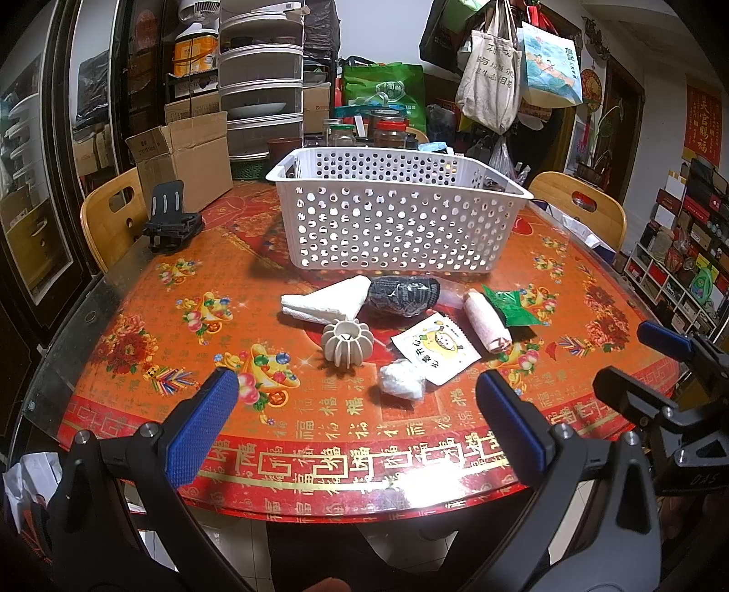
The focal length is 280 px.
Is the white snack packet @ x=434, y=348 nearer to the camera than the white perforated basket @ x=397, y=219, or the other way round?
The white snack packet
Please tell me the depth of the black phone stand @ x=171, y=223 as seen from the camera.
36.6 cm
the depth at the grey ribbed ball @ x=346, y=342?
21.4 cm
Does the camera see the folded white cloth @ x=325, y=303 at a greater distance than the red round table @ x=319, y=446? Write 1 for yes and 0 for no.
1
